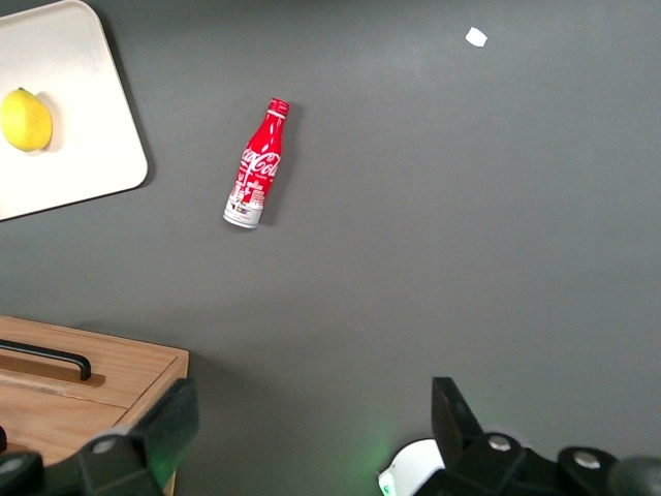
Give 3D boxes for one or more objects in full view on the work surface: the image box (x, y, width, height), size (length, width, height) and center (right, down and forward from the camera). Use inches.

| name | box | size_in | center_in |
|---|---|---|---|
| red coca-cola bottle | [223, 98, 66, 130] | [7.3, 2.0, 1.7] | [-4.0, -4.8, 23.0] |

